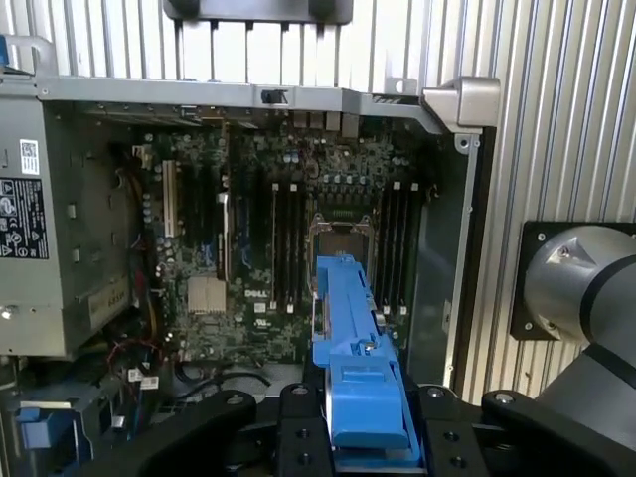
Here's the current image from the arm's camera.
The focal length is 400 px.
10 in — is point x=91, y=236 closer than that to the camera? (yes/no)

No

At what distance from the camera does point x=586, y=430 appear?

3.8 in

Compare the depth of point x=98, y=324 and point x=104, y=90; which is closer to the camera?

Point x=104, y=90

